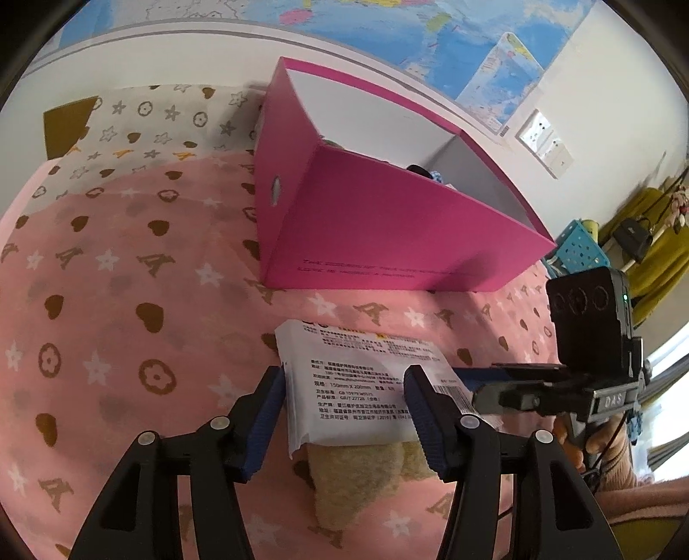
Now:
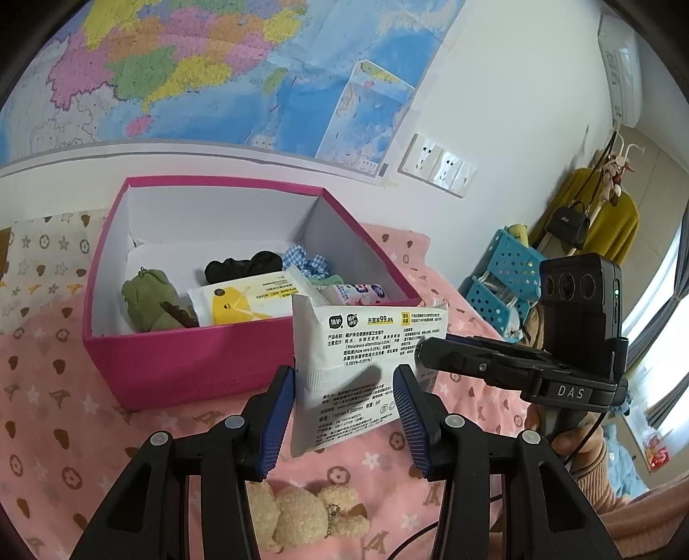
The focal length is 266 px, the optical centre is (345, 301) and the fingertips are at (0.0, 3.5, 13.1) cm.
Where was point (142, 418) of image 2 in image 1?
[290, 299]
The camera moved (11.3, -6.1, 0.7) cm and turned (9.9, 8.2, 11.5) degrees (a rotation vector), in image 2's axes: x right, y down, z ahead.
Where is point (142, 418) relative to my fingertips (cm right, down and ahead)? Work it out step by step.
In image 1: (290, 299)
Lens distortion: too large to triangulate
Depth by eye ≈ 15.9 cm
Right of the camera ≈ -17.1 cm
Down from the camera ≈ 9.9 cm
Offset = (right, down, depth) - fingertips = (-17.1, 9.9, 15.9) - (0.0, 3.5, 13.1) = (-17.1, 6.4, 2.8) cm
Is that point where the fingertips would close? no
